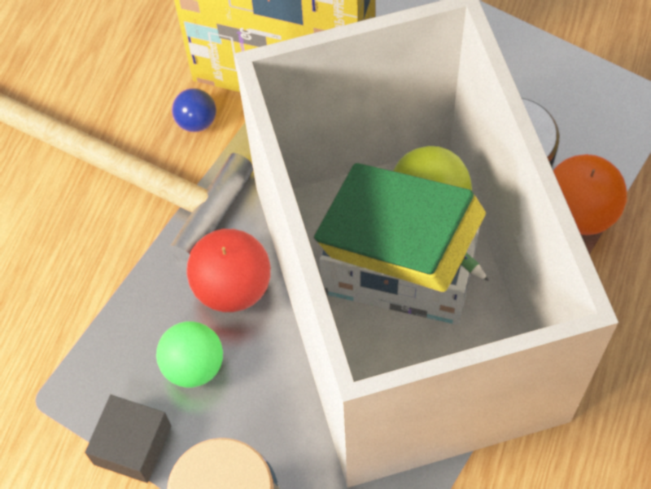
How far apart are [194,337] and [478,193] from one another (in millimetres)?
289

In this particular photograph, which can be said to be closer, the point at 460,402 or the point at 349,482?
the point at 460,402

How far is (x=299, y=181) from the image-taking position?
1.134 meters

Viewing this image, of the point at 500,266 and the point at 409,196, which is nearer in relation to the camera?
the point at 409,196

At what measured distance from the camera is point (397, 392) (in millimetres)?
836

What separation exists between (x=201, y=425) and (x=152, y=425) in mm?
54

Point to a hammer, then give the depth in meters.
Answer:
(140,172), 1.131 meters

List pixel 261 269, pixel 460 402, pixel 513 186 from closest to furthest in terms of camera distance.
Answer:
pixel 460 402, pixel 513 186, pixel 261 269

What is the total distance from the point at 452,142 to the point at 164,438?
1.258 feet

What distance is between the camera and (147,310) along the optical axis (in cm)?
109.5

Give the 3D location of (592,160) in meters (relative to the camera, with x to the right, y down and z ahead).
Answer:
(0.238, -0.074, 1.076)

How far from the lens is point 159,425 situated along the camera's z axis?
1.007 m

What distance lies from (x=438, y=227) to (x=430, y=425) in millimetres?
153

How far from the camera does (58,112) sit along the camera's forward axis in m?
1.194

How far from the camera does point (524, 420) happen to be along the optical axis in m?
0.990

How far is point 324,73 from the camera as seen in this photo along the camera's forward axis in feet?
3.249

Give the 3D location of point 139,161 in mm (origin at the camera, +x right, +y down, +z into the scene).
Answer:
(-175, -78, 1138)

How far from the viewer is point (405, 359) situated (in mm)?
1063
